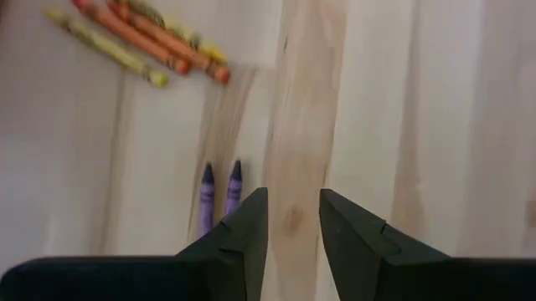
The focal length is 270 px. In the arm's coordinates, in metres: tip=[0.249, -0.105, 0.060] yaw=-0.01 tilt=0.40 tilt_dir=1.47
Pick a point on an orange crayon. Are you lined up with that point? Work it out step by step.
Orange crayon: pixel (103, 17)
Going straight down, the gripper lands at: (282, 187)
Offset right in the picture ≈ -0.114 m
Offset up in the picture ≈ 0.108 m
Picture right, in the arm's axes = (cos(yaw), sin(yaw)) = (cos(-0.01), sin(-0.01)) = (1.000, -0.010)
Picture up, in the arm's axes = (-sin(yaw), cos(yaw)) = (0.010, 1.000)
Move = offset right × picture right + offset up × picture up = -0.114 × (1.000, -0.010) + 0.108 × (0.010, 1.000) = (-0.113, 0.109) m
New position = tip + move = (0.249, -0.105) + (-0.113, 0.109) = (0.136, 0.004) m
Length of the move = √((-0.113)² + 0.109²) = 0.157 m
Lined up (within 0.02 m)? 0.157 ≥ 0.02, so no
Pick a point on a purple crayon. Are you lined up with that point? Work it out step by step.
Purple crayon: pixel (235, 179)
Going straight down, the gripper lands at: (282, 187)
Offset right in the picture ≈ -0.030 m
Offset up in the picture ≈ 0.005 m
Picture right, in the arm's axes = (cos(yaw), sin(yaw)) = (cos(-0.01), sin(-0.01)) = (1.000, -0.010)
Picture up, in the arm's axes = (-sin(yaw), cos(yaw)) = (0.010, 1.000)
Move = offset right × picture right + offset up × picture up = -0.030 × (1.000, -0.010) + 0.005 × (0.010, 1.000) = (-0.030, 0.005) m
New position = tip + move = (0.249, -0.105) + (-0.030, 0.005) = (0.219, -0.100) m
Length of the move = √((-0.030)² + 0.005²) = 0.030 m
Lined up (within 0.02 m)? 0.030 ≥ 0.02, so no
